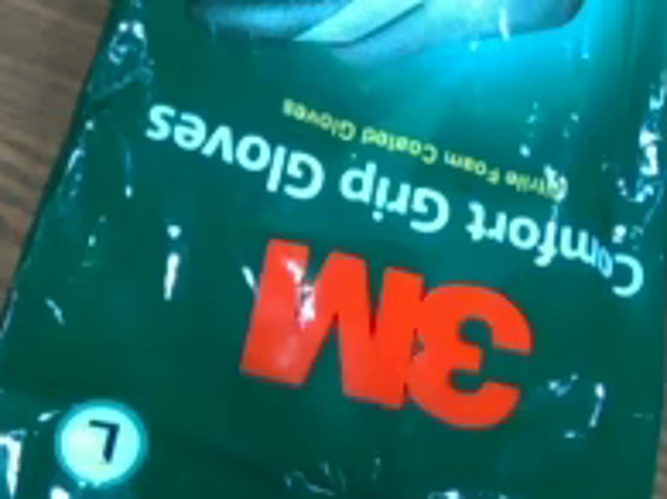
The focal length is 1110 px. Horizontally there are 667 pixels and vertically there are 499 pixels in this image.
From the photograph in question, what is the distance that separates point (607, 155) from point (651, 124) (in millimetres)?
16

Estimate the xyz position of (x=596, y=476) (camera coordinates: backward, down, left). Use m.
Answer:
(-0.228, 0.048, -0.056)

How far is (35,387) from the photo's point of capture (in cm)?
20.7

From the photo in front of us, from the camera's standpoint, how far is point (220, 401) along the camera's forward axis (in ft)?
0.700

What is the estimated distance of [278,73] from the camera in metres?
0.235

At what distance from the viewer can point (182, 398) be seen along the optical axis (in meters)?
0.212

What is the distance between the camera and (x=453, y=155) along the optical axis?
0.239 meters

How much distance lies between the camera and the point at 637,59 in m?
0.260

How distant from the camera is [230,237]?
223 millimetres

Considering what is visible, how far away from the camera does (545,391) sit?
0.754ft

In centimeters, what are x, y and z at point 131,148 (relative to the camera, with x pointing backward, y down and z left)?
(-22.3, -2.0, 3.9)

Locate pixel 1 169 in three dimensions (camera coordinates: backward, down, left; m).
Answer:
(-0.227, -0.016, 0.065)

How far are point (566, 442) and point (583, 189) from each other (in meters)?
0.057

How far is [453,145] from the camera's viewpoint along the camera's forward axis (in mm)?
240

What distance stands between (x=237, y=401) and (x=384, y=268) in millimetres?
41

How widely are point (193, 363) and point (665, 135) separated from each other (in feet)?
0.407

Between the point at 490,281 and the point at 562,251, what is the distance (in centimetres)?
1.9

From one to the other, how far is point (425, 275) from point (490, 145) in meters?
0.034
